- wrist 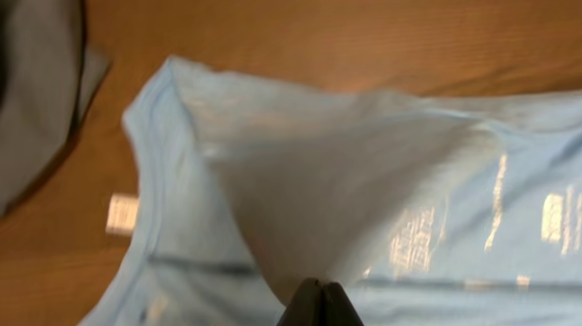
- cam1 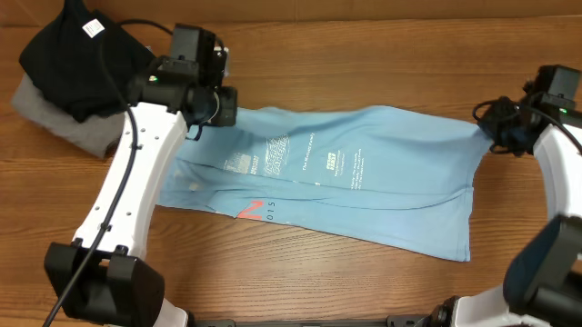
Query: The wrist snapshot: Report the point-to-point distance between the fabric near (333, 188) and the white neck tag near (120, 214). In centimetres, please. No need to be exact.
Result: 18
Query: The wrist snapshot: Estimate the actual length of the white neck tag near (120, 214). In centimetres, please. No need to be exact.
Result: 4
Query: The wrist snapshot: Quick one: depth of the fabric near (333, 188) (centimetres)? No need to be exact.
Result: 28
